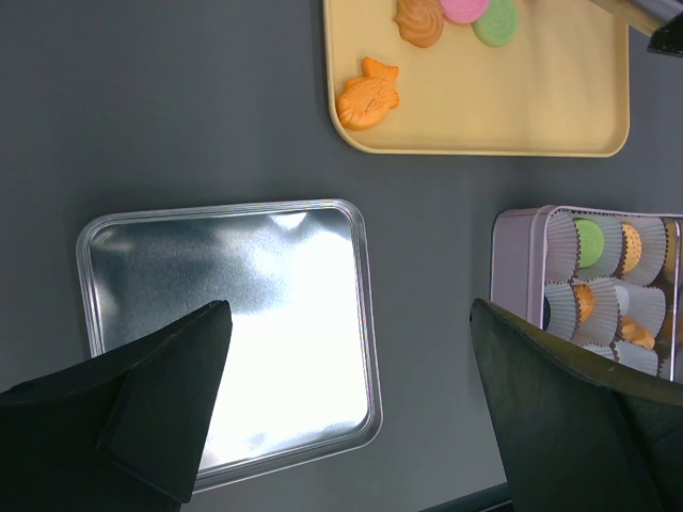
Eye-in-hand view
> If the hand keeps moving straight where it points, how far until the fingertips are level with the irregular orange cookie at (418, 18)? Roughly is fine.
Only counting the approach direction, the irregular orange cookie at (418, 18) is forward of the fingertip plane by 257 mm.
> Give the along-axis distance from the fingertip plane to the orange fish. Roughly is fine.
Along where the gripper points, the separation between its tips and the orange fish is 192 mm.
